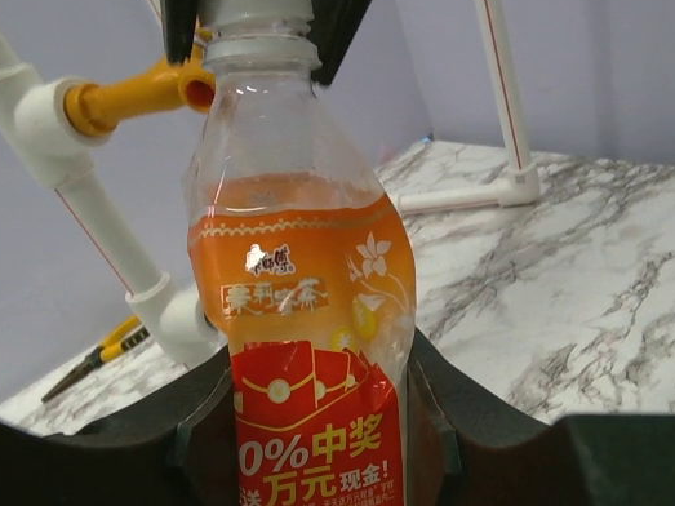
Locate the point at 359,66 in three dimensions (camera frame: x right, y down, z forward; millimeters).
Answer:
(36, -302, 826)

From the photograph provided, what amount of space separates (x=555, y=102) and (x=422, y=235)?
28.4 cm

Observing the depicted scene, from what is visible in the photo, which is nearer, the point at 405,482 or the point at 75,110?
the point at 405,482

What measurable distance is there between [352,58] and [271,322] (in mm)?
785

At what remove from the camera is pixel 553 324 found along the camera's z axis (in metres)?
0.429

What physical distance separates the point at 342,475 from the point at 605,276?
0.432m

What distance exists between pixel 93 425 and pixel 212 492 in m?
0.022

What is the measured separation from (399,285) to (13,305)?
677mm

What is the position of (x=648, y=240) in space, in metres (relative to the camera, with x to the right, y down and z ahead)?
(0.300, -0.012, 0.474)

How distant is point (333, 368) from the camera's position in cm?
10.2

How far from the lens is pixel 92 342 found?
28.01 inches

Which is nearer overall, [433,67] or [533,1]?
[533,1]

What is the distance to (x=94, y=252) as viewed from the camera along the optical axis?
68.5 centimetres

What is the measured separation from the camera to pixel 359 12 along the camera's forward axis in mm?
136

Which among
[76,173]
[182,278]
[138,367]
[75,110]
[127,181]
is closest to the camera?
[75,110]

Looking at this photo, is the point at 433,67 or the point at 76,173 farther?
the point at 433,67

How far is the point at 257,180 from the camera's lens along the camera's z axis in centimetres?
11.1

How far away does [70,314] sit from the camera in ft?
2.254

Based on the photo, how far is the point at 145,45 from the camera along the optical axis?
649 millimetres

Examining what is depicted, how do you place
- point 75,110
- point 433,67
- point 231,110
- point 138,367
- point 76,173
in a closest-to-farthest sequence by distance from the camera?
point 231,110 < point 75,110 < point 76,173 < point 138,367 < point 433,67

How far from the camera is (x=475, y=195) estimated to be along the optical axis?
0.629 metres

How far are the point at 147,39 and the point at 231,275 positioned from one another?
2.126 ft

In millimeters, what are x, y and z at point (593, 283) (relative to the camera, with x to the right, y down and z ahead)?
(235, 28, 454)
